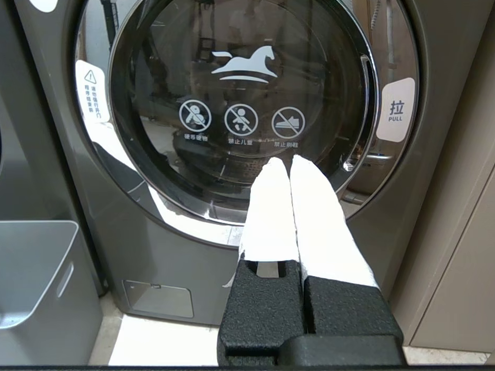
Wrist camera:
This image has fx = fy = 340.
Prompt: Quick check: the white pull label at (398, 97) wider than 3.6 cm? Write 1 for yes and 0 for no.
Response: 1

Prompt: Estimate the physical length of the white pull label at (398, 97) from the picture. Answer in a sentence.
Response: From one end to the other, the white pull label at (398, 97) is roughly 9.4 cm.

Prompt: What's the as-the-crow-flies distance from the grey laundry basket at (11, 312) to the white pull label at (398, 97)? Answer in a sentence.
Response: The segment joining the grey laundry basket at (11, 312) and the white pull label at (398, 97) has a length of 101.8 cm.

